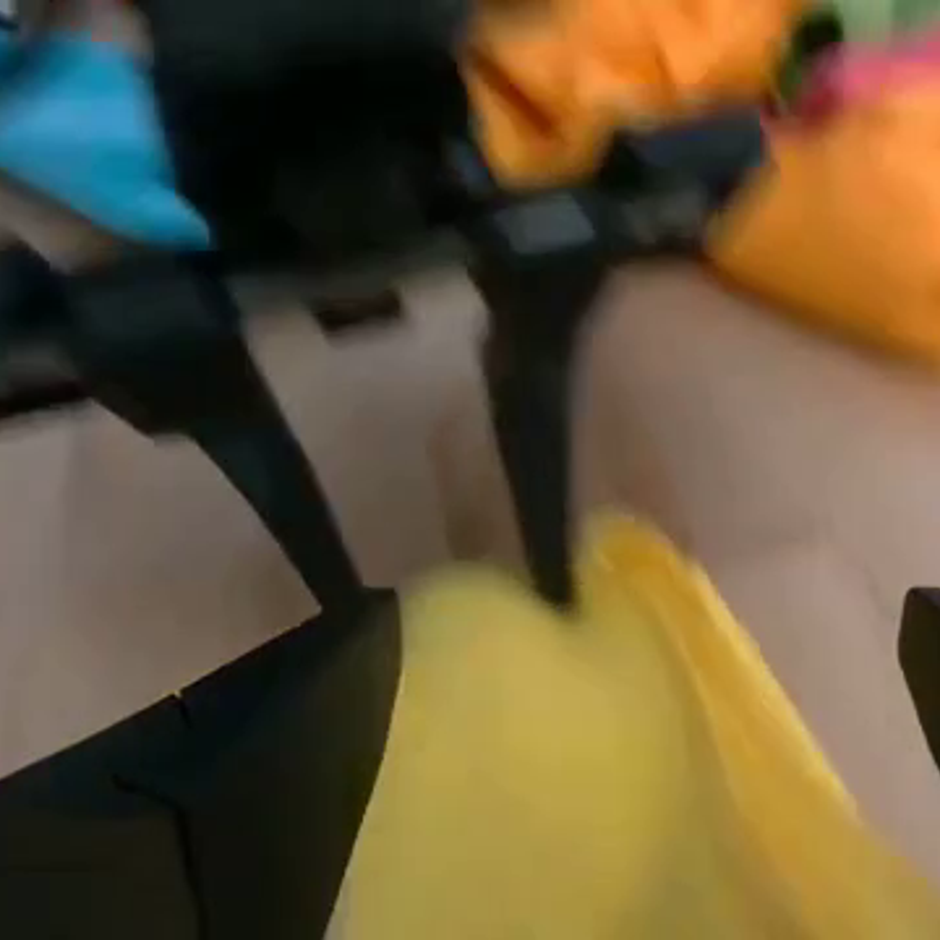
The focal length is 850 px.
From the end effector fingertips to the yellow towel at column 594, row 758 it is 67 mm.
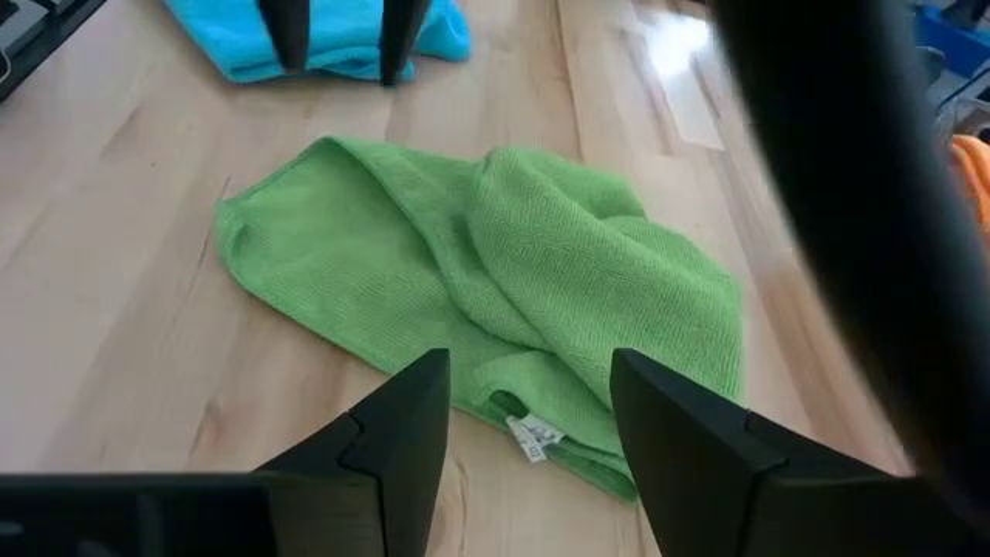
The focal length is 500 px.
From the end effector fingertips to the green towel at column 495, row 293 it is 136 mm.
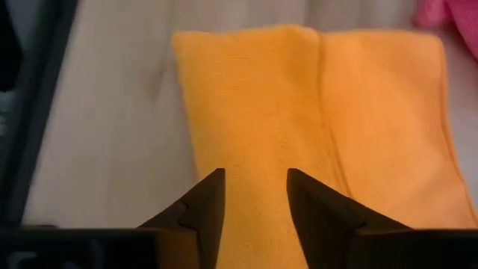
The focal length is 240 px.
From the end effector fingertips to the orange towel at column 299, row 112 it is 78 mm.
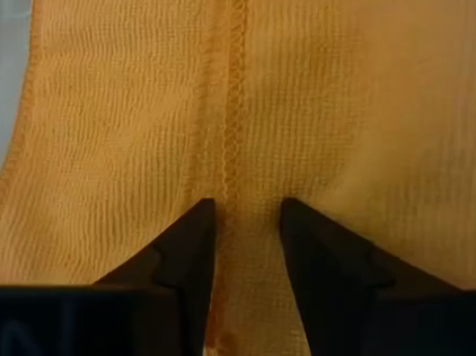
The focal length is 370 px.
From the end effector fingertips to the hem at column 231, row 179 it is 14 mm.
